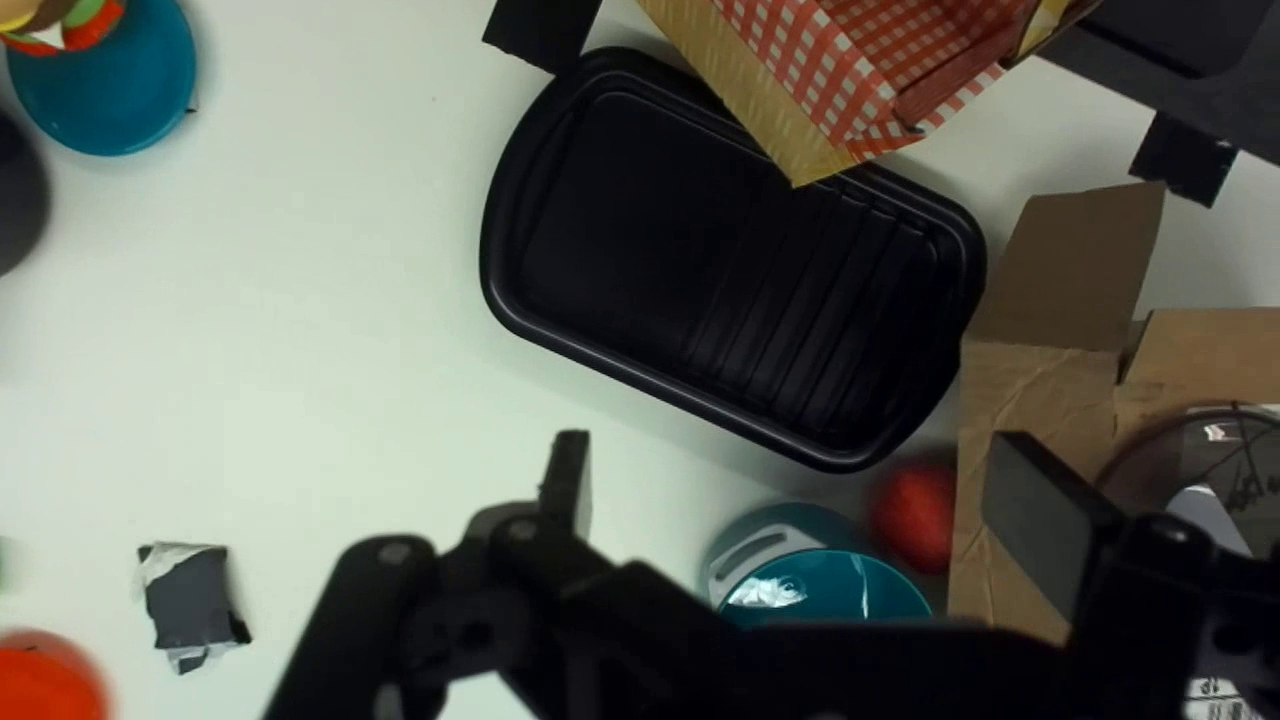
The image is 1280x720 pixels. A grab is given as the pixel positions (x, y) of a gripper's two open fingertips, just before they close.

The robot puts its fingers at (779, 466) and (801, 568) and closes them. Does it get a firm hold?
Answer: Yes

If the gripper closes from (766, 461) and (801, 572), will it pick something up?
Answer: Yes

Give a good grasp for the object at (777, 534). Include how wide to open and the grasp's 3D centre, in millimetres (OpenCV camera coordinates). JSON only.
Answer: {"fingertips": [[682, 533], [791, 657]], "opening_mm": 88, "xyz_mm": [49, 121, 382]}

